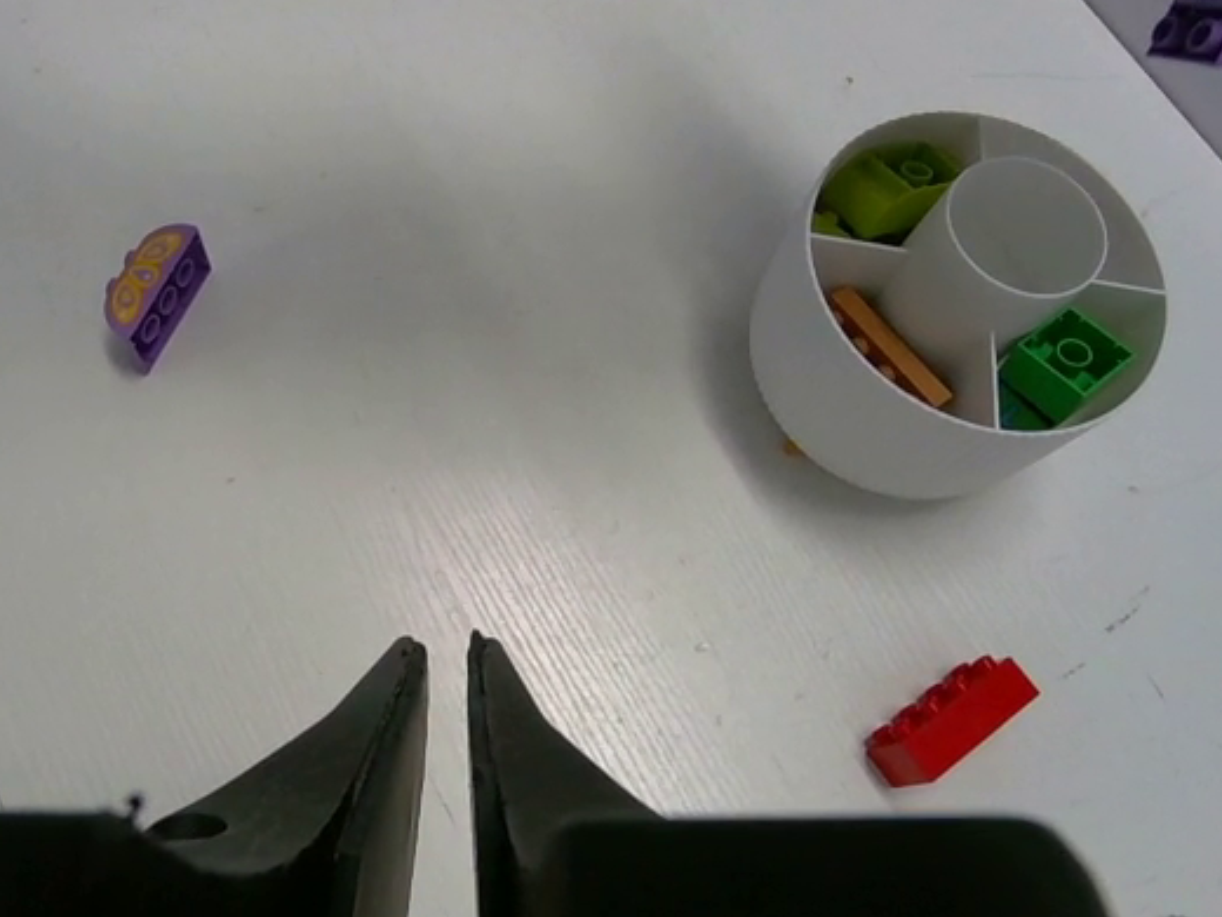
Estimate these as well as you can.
Longest side of the small red lego located at column 985, row 690 — how long (cm)? Reply in plain English. That's around 7 cm.
is the small red lego located at column 985, row 690 thinner than 1 cm across
Reply YES or NO. NO
From the purple lego located at column 165, row 271, how far is the orange lego located at column 870, row 332 (cm)? Reply in plain English. Roughly 30 cm.
Can you estimate how wide the purple lego located at column 165, row 271 actually is (cm)? Reply in plain English. 3 cm
